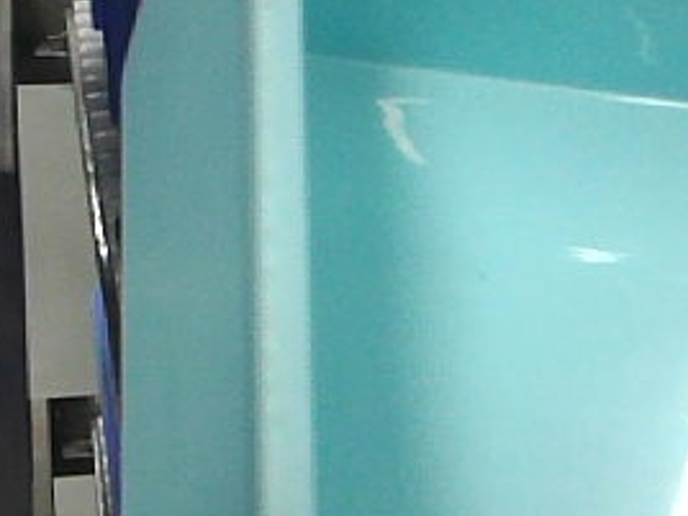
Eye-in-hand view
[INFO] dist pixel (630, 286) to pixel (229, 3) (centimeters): 12.1
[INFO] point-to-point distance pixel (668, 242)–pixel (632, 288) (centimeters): 1.2
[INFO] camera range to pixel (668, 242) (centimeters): 23.7
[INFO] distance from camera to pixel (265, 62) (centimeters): 11.8
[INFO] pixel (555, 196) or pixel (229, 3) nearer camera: pixel (229, 3)
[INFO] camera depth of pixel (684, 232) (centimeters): 23.8
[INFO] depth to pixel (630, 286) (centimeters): 23.1
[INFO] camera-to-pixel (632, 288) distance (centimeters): 23.1
